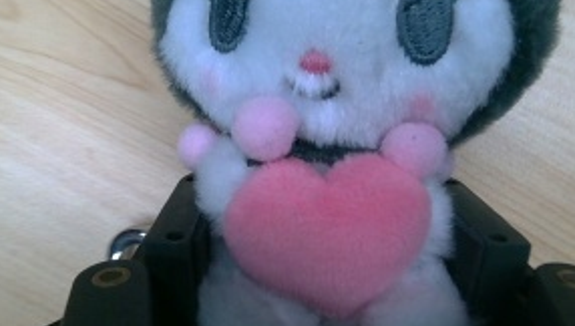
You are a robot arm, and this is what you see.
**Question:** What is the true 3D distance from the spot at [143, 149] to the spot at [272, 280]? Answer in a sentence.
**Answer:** The vector from the spot at [143, 149] to the spot at [272, 280] has a length of 9.0 centimetres.

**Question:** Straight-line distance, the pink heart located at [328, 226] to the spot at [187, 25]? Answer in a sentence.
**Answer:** The actual distance between the pink heart located at [328, 226] and the spot at [187, 25] is close to 4.0 centimetres.

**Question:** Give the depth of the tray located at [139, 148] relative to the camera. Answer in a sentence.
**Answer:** No tray in view, so I can't say.

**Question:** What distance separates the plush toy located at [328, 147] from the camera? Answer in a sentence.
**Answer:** The camera sees the plush toy located at [328, 147] at a depth of 7.4 centimetres.

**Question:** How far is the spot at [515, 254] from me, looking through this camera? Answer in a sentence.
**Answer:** Along the camera's viewing axis, the spot at [515, 254] is 7.1 centimetres out.

